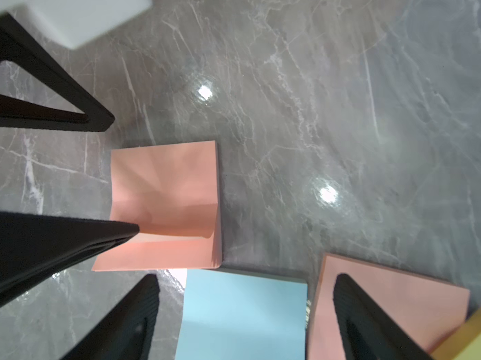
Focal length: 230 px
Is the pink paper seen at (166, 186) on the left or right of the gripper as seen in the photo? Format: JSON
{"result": "left"}
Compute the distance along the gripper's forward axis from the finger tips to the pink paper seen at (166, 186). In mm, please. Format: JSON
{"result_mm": 69}
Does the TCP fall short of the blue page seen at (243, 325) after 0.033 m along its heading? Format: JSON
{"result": false}
